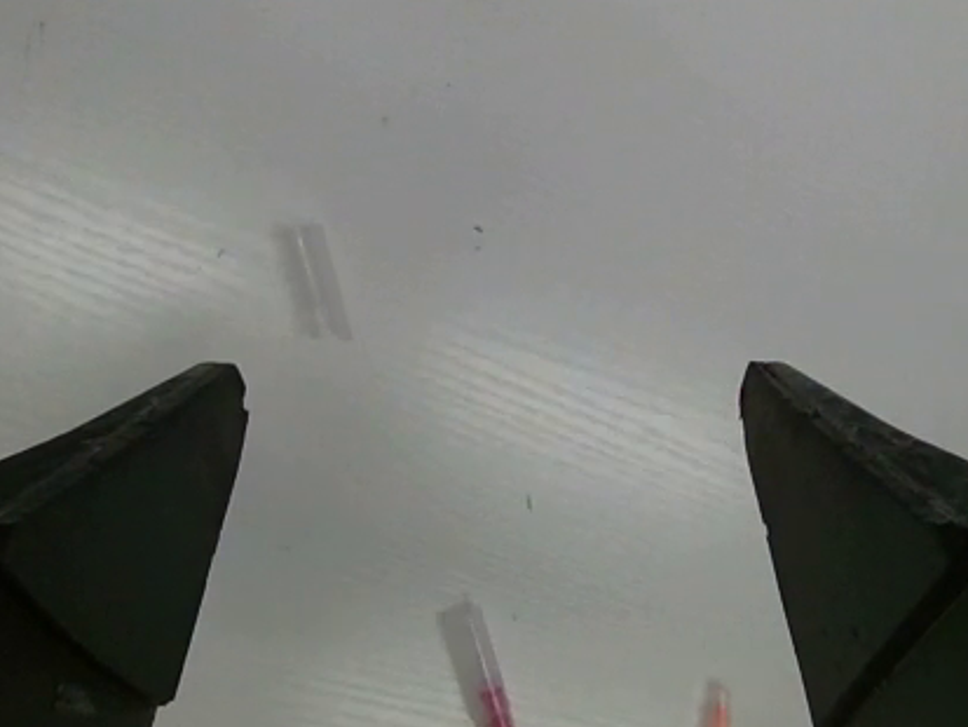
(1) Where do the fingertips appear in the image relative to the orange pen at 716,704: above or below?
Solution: above
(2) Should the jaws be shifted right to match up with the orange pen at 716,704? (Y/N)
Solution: Y
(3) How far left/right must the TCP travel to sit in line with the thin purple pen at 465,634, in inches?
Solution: left: 0.7 in
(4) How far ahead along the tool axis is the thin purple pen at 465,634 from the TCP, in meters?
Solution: 0.030 m
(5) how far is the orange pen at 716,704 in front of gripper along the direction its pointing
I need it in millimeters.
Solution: 19 mm
